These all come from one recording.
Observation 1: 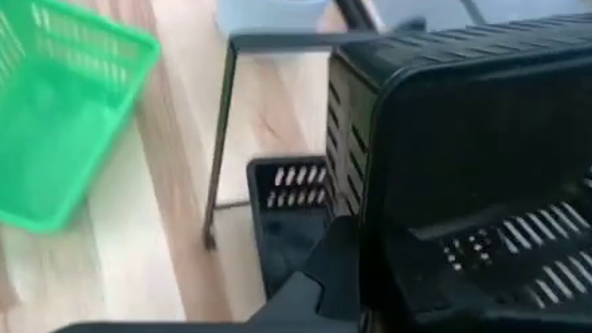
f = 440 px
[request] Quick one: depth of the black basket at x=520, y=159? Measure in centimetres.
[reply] about 18.0 cm
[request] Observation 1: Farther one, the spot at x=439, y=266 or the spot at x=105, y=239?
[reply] the spot at x=105, y=239
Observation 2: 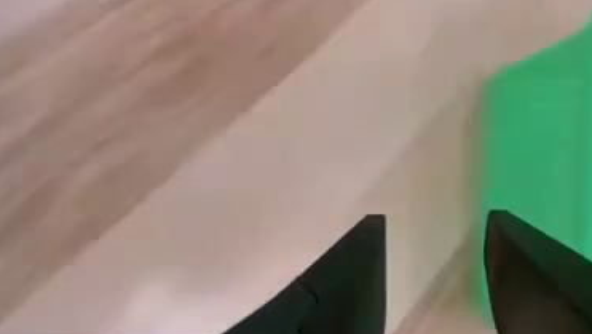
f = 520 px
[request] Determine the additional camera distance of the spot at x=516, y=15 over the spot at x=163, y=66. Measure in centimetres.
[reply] about 5.9 cm
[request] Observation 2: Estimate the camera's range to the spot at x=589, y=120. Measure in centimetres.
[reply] about 14.1 cm
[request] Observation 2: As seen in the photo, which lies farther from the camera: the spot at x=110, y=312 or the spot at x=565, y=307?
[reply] the spot at x=110, y=312
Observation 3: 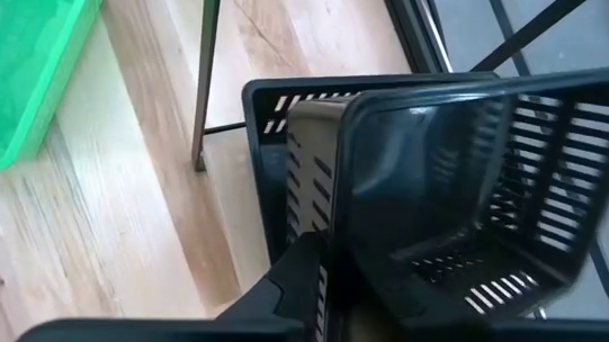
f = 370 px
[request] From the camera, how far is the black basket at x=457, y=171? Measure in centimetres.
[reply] about 19.1 cm
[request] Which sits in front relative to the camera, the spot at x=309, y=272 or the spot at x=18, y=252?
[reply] the spot at x=309, y=272
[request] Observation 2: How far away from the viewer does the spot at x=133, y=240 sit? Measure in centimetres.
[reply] about 13.8 cm
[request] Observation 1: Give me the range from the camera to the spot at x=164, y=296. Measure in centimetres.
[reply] about 29.0 cm
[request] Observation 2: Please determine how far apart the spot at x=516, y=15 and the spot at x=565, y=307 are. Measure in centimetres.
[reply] about 16.7 cm
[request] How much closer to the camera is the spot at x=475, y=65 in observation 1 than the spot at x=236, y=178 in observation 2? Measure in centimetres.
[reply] 5.1 cm
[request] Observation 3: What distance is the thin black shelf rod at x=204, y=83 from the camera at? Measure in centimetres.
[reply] about 15.5 cm
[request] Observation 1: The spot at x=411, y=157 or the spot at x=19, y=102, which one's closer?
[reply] the spot at x=411, y=157
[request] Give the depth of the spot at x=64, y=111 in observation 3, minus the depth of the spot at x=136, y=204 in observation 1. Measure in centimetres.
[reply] -9.4 cm
